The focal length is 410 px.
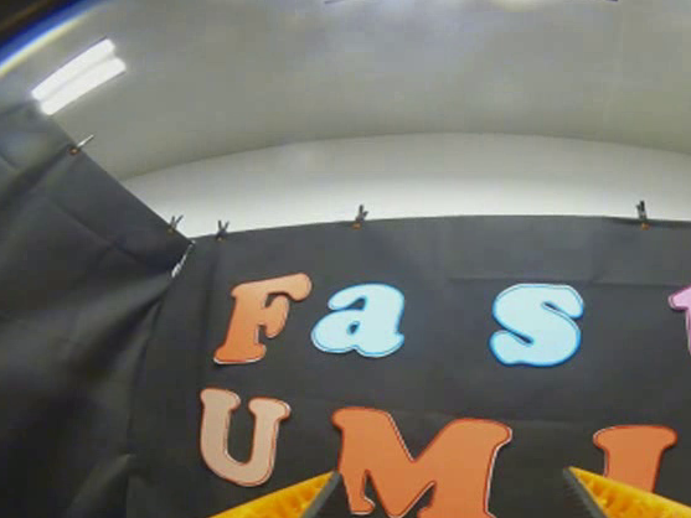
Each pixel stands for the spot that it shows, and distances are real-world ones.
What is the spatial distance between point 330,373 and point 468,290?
39.7cm

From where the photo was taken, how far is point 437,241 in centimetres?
106.4

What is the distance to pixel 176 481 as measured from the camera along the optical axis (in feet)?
3.045

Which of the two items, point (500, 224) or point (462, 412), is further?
point (500, 224)

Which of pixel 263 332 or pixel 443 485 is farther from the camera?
pixel 263 332

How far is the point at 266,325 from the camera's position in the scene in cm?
111.0

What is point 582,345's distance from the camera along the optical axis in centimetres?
72.1

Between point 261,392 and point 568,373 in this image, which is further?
point 261,392

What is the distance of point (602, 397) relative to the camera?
0.635 meters

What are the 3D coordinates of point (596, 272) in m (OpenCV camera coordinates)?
(0.579, 0.015, 0.823)

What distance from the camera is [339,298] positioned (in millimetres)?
1063

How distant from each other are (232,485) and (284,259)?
75.4 cm

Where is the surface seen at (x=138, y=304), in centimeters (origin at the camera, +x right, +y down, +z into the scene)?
(-75.2, 13.8, 131.8)

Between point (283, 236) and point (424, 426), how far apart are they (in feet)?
2.754

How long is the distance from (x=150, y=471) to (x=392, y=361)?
2.834ft

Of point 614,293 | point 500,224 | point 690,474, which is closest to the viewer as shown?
point 690,474

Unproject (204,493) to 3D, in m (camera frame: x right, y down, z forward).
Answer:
(-0.431, 0.670, 0.873)

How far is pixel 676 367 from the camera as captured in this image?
602 millimetres

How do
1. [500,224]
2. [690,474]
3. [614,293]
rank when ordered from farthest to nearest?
[500,224]
[614,293]
[690,474]

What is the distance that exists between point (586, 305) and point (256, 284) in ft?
3.010

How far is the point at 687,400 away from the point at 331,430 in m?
0.782

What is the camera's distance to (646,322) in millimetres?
691

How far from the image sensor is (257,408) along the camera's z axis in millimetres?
948
